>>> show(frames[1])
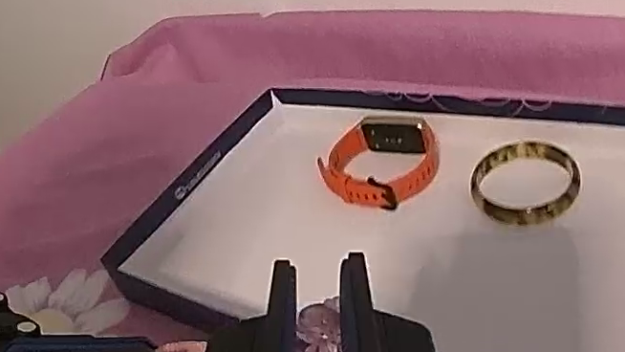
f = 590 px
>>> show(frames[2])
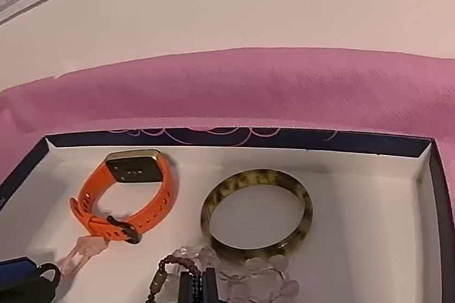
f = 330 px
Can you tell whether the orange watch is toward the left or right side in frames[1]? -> Right
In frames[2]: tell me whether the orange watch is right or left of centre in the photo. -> Left
